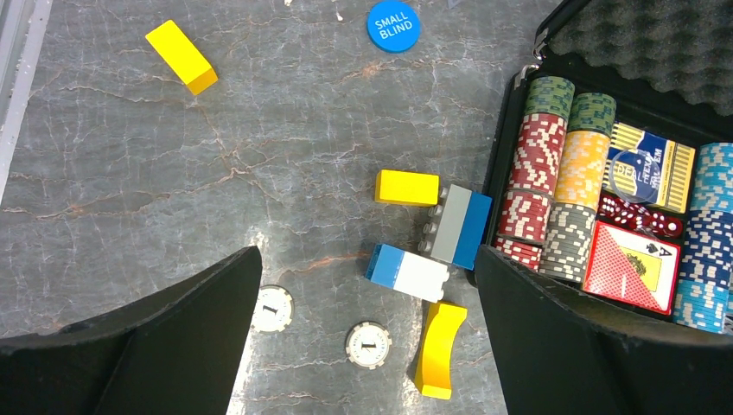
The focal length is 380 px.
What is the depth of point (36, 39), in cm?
30.3
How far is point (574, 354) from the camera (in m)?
0.08
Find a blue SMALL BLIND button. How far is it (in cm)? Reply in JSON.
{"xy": [392, 22], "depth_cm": 34.7}
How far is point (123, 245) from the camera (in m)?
0.30
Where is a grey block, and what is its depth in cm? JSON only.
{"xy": [438, 244], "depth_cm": 30.7}
